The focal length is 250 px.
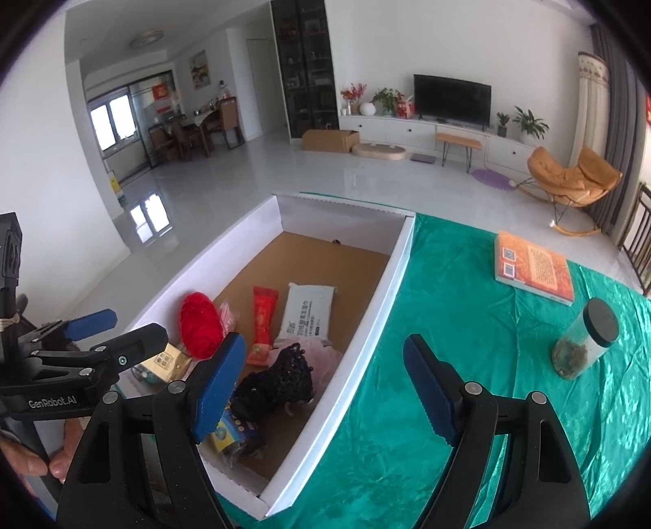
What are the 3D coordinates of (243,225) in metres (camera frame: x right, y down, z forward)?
(-0.158, -0.088, 0.487)

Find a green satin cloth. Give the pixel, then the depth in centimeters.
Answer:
[468, 305], 36.5 centimeters

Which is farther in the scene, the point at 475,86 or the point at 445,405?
the point at 475,86

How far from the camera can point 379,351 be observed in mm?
330

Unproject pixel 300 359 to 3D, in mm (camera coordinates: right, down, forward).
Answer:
(-24, 101, 267)

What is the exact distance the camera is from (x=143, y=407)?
62 millimetres

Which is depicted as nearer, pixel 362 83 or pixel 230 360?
pixel 230 360

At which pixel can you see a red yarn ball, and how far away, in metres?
[202, 324], 0.316 metres

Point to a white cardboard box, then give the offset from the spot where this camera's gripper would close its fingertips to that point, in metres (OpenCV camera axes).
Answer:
(391, 285), offset (0.086, -0.016, 0.178)

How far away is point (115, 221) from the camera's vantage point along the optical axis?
222.0 centimetres

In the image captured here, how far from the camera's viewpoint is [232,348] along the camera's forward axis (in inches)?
3.91

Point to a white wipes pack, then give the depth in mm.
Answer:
(307,313), 396 mm

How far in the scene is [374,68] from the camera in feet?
6.954

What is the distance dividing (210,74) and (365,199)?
390.3 centimetres

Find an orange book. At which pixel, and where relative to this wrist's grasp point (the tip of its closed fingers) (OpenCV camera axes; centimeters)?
[533, 269], offset (42.0, -3.6, 23.9)

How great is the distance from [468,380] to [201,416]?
0.334 metres

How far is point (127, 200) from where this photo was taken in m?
2.755

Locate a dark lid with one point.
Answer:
[602,321]

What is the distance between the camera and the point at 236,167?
2.739m

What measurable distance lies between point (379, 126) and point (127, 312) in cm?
291.8

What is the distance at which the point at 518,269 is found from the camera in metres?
0.375

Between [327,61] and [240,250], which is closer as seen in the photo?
[240,250]

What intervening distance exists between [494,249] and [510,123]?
2.452 m
